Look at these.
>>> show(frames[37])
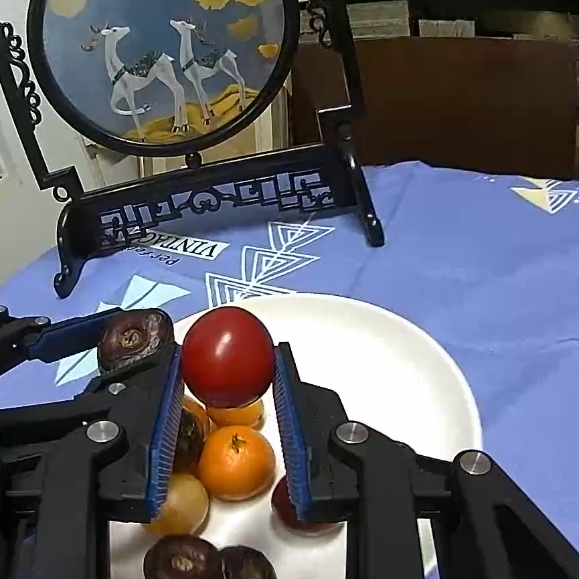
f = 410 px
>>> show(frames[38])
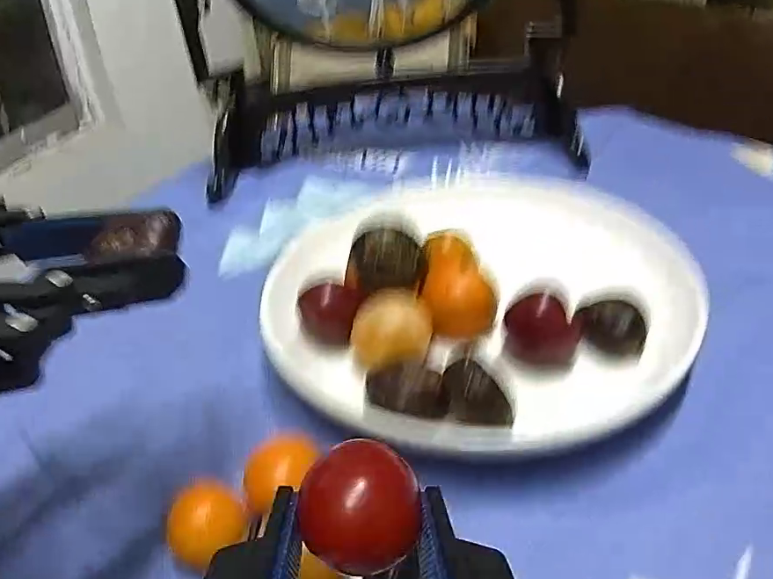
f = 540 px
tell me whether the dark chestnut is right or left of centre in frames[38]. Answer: right
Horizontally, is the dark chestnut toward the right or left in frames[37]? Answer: left
